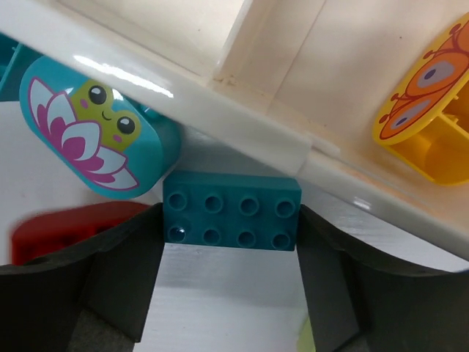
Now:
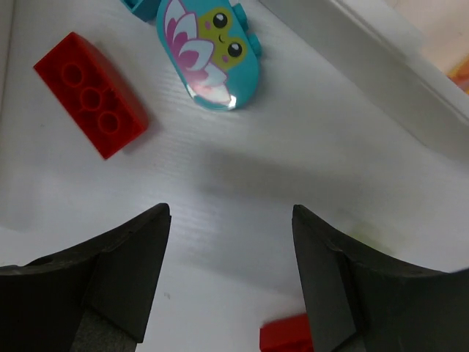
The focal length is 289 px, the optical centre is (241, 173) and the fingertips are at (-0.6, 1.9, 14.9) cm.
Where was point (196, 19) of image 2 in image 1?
[69, 99]
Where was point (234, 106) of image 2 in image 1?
[145, 189]
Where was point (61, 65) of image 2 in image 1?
out of view
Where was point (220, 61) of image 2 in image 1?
[112, 143]
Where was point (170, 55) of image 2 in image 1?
[50, 147]
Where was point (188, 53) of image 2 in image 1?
[72, 141]
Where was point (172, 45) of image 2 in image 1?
[50, 136]
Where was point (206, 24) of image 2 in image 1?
[82, 103]
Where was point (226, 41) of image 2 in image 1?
[111, 117]
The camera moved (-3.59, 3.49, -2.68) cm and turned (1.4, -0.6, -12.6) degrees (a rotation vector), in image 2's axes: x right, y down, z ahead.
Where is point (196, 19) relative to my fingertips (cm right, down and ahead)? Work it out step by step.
In image 1: (69, 99)
Lens distortion: small
Without the rotation = (69, 99) rotated by (-1.4, 0.6, 12.6) degrees = (93, 72)
Shift in x = 93 - 196 = -103 px
Pixels from centre = 93 - 241 = -148 px
Depth = (focal length × move right - pixels from centre × move ahead) / shift = (289 × (-3.59) - (-148) × (-2.68)) / (-103) = (-1037.51 - 396.64) / (-103) = -1434.15 / (-103) = 13.9 cm
Right of the camera = (x - centre x) × depth / focal length = (196 - 241) × 13.9 / 289 = -2.2 cm
Down from the camera = (y - centre y) × depth / focal length = (19 - 173) × 13.9 / 289 = -7.4 cm
From the fingertips = (right, down, depth) - fingertips = (-2.2, -7.4, 13.9) - (-0.6, 1.9, 14.9) = (-1.6, -9.3, -1.0) cm
If I closed now, would that point be between the fingertips? no
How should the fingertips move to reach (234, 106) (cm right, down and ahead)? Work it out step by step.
In image 1: (145, 189)
Lens distortion: small
Without the rotation = (145, 189) rotated by (-1.4, 0.6, 12.6) degrees = (146, 175)
Shift in x = 146 - 234 = -88 px
Pixels from centre = 146 - 241 = -95 px
Depth = (focal length × move right - pixels from centre × move ahead) / shift = (289 × (-3.59) - (-95) × (-2.68)) / (-88) = (-1037.51 - 254.6) / (-88) = -1292.11 / (-88) = 14.7 cm
Right of the camera = (x - centre x) × depth / focal length = (234 - 241) × 14.7 / 289 = -0.4 cm
Down from the camera = (y - centre y) × depth / focal length = (106 - 173) × 14.7 / 289 = -3.4 cm
From the fingertips = (right, down, depth) - fingertips = (-0.4, -3.4, 14.7) - (-0.6, 1.9, 14.9) = (0.2, -5.3, -0.2) cm
If I closed now, would that point be between the fingertips? no
